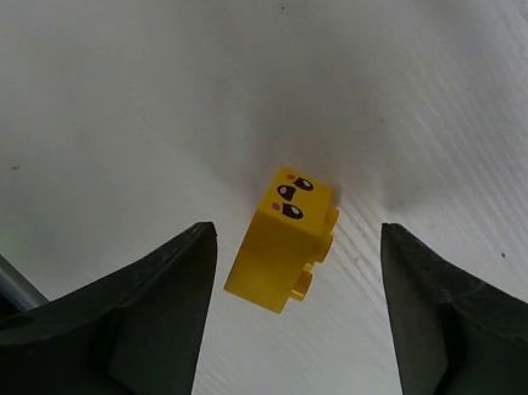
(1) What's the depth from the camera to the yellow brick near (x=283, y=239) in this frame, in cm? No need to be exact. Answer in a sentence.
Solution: In this image, the depth of the yellow brick near (x=283, y=239) is roughly 13 cm.
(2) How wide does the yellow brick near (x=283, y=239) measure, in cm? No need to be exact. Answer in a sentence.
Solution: To grasp the yellow brick near (x=283, y=239), the gripper must open about 2 cm.
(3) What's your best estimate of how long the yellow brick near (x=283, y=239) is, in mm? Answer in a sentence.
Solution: Judging from the image, the yellow brick near (x=283, y=239) is about 43 mm long.
